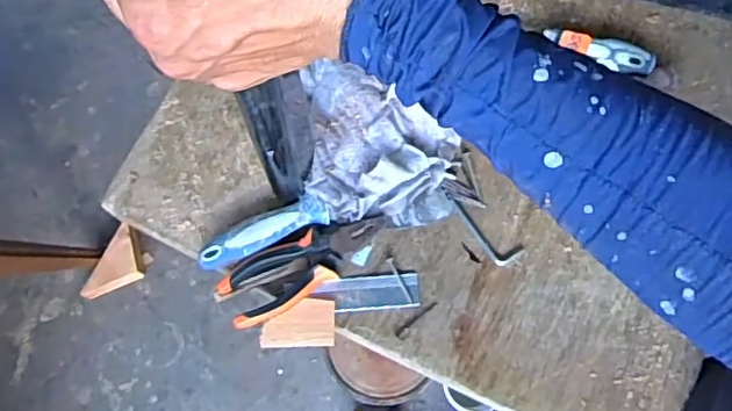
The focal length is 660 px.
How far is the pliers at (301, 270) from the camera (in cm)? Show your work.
Opposite edges: (220, 301), (382, 216)
True span across the line of sight ≈ 16.4 cm
Span in the image = √((382 - 220)² + (301 - 216)²) = 183 px
Depth = focal length × true span / span in the image = 660 × 16.4 / 183 = 59.1 cm
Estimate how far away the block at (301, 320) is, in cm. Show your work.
Opposite edges: (262, 327), (334, 325)
True span across the line of sight ≈ 6.5 cm
Span in the image = √((334 - 262)² + (327 - 325)²) = 72 px
Depth = focal length × true span / span in the image = 660 × 6.5 / 72 = 59.6 cm
